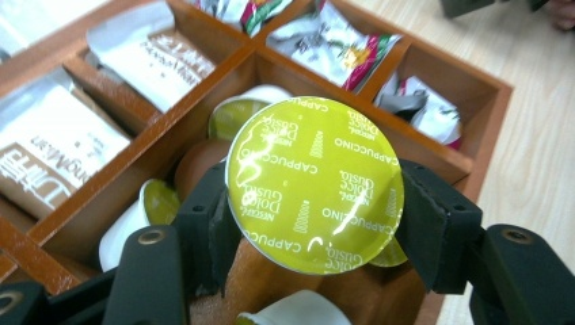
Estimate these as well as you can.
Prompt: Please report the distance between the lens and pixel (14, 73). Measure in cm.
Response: 13.1 centimetres

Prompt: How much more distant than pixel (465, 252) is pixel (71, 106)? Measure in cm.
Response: 6.5 centimetres

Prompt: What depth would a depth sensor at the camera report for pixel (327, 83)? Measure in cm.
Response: 14.6 centimetres

